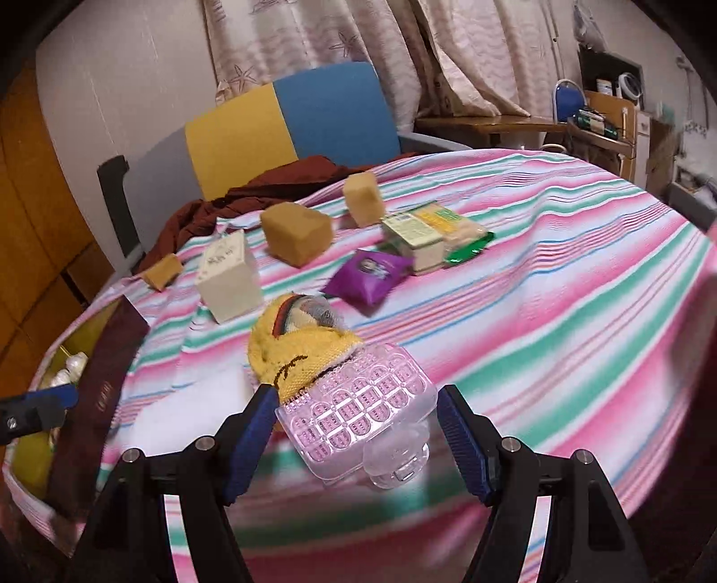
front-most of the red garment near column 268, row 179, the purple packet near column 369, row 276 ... the purple packet
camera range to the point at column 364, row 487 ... 11.3 cm
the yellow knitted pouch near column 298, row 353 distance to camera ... 12.7 cm
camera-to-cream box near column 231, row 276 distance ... 22.1 cm
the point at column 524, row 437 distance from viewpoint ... 10.7 cm
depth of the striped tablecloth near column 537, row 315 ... 15.8 cm
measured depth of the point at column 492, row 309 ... 17.5 cm
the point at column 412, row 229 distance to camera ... 22.6 cm
